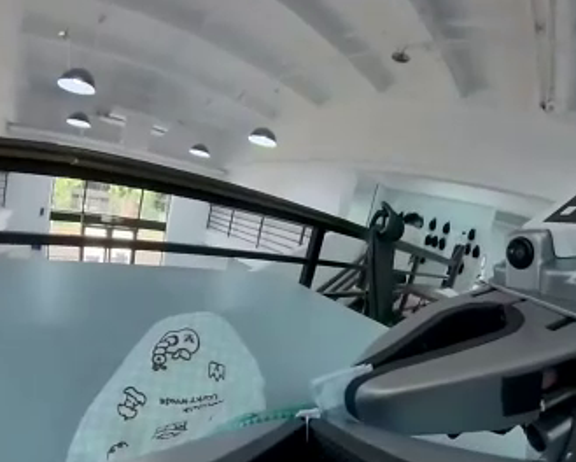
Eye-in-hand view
farther from viewpoint the point at (198, 104) vs the point at (426, 174) - the point at (198, 104)
how much farther the point at (393, 77) is than the point at (86, 160) - 3.7 m
the point at (538, 161) camera range - 3.1 m
sensor-to-point at (247, 203) distance - 1.0 m
